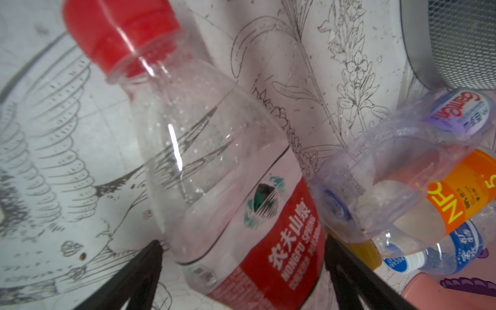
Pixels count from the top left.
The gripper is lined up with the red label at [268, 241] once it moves 0.011 m to the right and 0.017 m up.
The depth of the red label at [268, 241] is 0.080 m.
